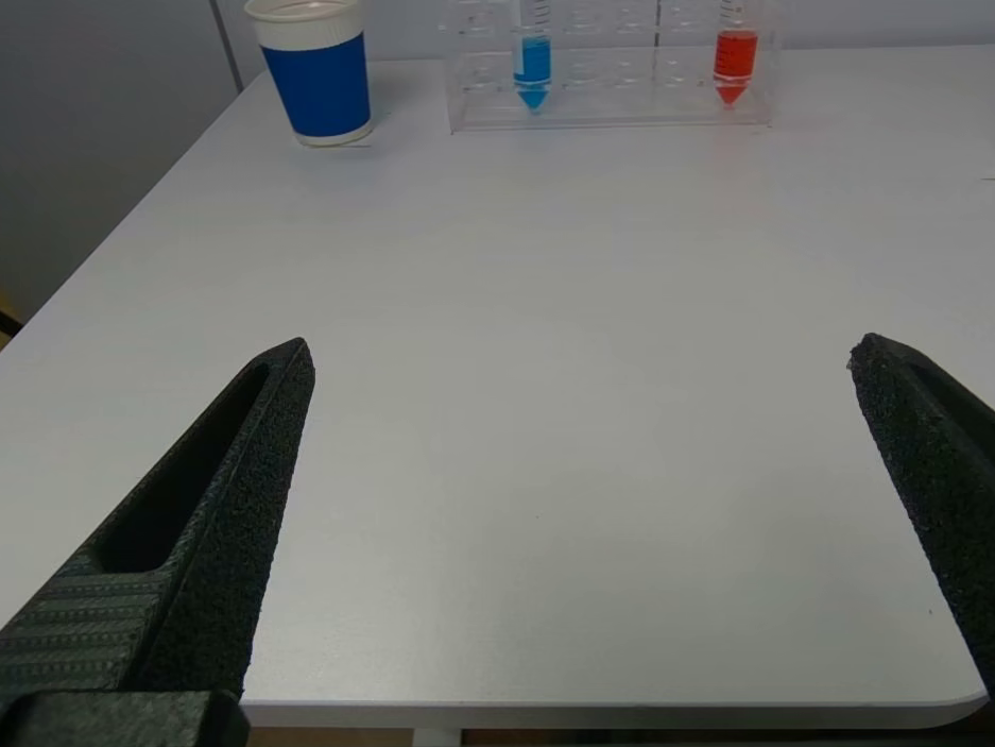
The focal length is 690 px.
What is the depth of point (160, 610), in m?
0.07
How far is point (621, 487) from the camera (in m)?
0.26
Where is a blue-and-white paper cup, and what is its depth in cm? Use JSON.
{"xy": [328, 75], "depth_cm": 46.6}
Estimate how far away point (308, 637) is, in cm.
22.4
